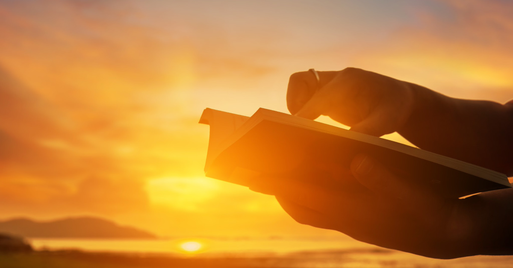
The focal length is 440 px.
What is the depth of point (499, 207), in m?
0.321
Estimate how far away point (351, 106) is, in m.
0.439
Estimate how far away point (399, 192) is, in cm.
29.2
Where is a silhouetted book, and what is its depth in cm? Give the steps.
Position in the image: (325, 154)
Edges: (210, 139), (507, 180)
Span in pixels = sqrt((507 - 210)**2 + (180 - 139)**2) = 300 px
Physical span ~ 20.0 cm
Depth = focal length * physical span / span in pixels = 440 * 20.0 / 300 = 29.3 cm
